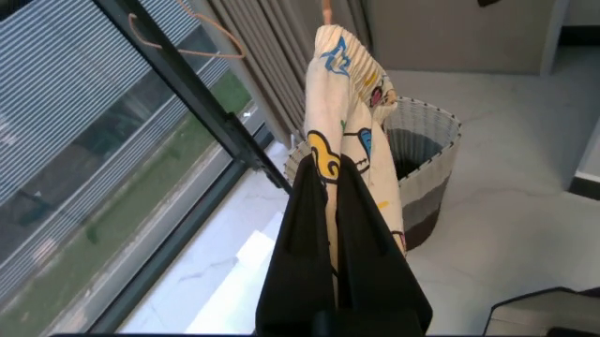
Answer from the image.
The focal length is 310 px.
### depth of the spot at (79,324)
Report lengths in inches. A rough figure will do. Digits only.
52

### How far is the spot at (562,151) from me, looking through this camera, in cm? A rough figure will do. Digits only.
110

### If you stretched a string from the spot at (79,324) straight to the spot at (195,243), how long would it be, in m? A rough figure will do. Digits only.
0.58

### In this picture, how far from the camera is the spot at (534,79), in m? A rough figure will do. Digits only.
1.33

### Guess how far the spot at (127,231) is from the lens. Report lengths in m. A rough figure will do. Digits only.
1.37

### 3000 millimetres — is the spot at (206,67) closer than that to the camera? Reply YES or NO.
YES

